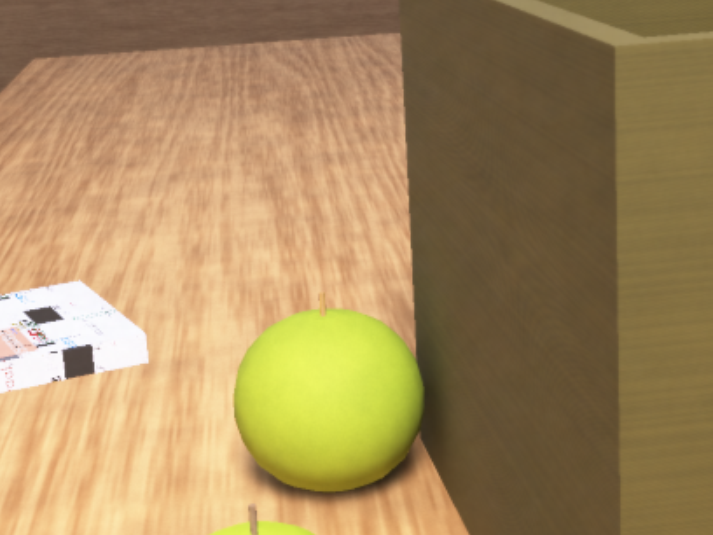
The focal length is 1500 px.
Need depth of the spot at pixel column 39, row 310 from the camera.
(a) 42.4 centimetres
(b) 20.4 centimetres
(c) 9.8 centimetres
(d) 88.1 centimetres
d
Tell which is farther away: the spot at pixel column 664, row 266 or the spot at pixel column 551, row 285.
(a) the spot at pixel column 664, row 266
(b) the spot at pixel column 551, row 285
b
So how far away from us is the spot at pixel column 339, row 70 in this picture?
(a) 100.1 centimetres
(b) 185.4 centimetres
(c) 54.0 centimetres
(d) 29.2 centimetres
b
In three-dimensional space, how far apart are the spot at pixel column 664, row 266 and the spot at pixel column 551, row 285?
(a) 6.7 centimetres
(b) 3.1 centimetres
a
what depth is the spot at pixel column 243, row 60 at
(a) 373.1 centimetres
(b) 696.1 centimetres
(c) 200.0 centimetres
c
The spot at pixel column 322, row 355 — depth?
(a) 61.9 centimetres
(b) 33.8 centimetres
a
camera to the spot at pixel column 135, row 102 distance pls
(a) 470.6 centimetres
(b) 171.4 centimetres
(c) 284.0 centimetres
b
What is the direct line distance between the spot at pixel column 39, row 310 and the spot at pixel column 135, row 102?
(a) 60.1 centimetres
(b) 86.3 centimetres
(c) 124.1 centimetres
b
